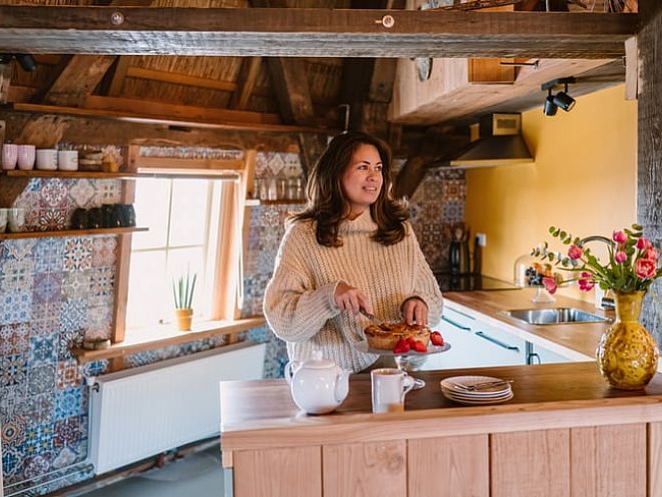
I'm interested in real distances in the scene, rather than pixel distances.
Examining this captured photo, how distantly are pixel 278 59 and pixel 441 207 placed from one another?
5.86 feet

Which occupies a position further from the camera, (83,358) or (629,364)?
(83,358)

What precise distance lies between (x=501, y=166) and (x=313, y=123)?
134 centimetres

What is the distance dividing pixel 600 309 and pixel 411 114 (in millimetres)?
1699

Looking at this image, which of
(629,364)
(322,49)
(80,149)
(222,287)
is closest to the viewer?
(629,364)

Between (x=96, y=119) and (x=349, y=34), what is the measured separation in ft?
6.57

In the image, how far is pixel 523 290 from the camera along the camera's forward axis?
14.4ft

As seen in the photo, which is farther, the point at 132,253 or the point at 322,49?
the point at 132,253

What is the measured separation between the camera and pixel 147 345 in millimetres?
4127

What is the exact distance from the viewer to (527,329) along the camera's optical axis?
10.7 ft

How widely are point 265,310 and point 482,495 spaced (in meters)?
0.86

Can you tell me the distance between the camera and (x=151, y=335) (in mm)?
4287

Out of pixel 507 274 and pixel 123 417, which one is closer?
pixel 123 417

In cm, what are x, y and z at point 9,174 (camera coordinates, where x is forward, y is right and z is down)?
(337, -156, -36)

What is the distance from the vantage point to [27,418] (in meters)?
3.68

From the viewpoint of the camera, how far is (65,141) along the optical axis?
145 inches

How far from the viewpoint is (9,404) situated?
11.8 feet

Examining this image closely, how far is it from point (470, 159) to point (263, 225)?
146cm

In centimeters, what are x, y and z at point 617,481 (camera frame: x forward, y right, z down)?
(174, 72, 58)

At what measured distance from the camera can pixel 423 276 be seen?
2401mm

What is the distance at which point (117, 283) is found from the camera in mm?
4045

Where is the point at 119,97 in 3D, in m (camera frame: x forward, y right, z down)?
(4.01, -1.22, -0.87)

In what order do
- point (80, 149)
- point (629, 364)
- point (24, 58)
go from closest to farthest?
point (629, 364)
point (24, 58)
point (80, 149)
